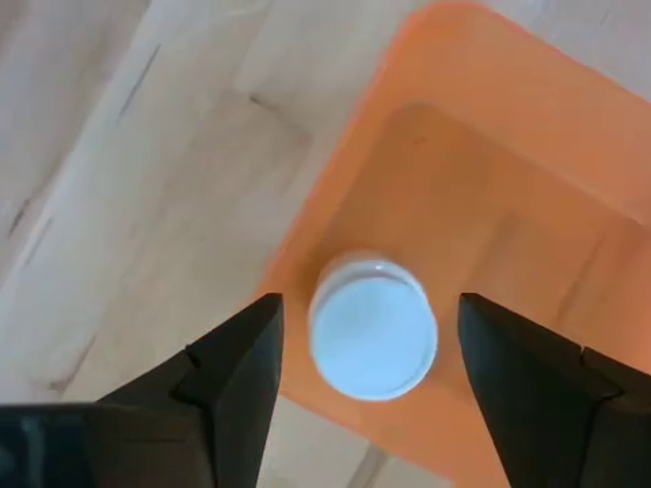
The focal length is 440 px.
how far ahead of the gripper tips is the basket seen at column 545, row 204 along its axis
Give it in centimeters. 9.3 centimeters.
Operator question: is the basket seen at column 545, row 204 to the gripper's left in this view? No.
